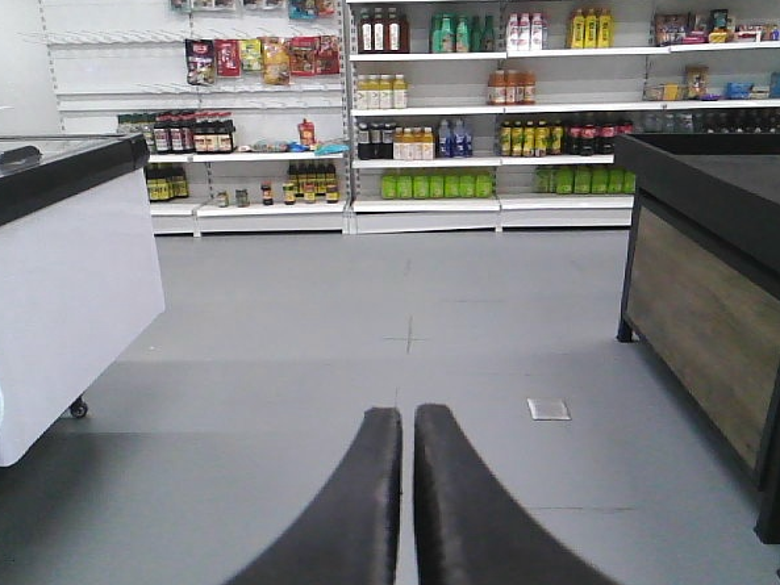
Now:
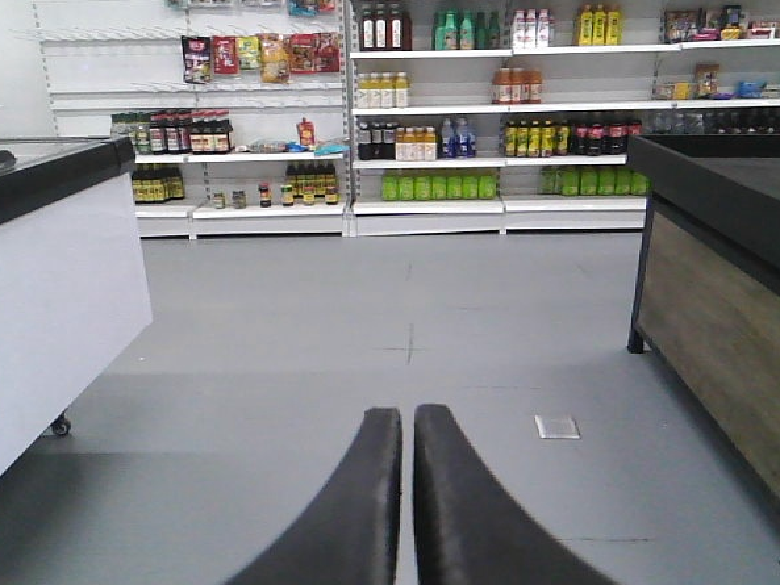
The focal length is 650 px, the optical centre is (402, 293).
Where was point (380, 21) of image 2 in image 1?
[378, 25]
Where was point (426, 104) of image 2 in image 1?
[424, 105]
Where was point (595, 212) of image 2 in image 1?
[588, 210]
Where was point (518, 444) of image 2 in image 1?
[512, 426]
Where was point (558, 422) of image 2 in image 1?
[549, 405]
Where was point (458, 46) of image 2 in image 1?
[454, 49]
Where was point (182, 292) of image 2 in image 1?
[187, 287]
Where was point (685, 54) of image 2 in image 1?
[675, 57]
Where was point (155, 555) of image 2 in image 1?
[171, 525]
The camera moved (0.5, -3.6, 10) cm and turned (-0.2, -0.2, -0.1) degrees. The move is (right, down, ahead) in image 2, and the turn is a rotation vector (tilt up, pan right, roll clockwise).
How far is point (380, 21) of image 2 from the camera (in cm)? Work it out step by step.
Match in image 1: (378, 25)
Lens distortion: small
With the camera's turn undone = (378, 25) rotated by (0.2, 0.2, 0.1) degrees = (381, 22)
Parallax in x = 381 - 380 = 1 px, too small to triangulate
Depth by eye ≈ 349.4 cm
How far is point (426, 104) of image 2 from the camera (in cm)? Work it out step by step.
Match in image 1: (424, 105)
Lens distortion: small
With the camera's turn undone = (424, 105) rotated by (0.2, 0.2, 0.1) degrees = (427, 103)
Parallax in x = 427 - 426 = 1 px, too small to triangulate
Depth by eye ≈ 388.4 cm
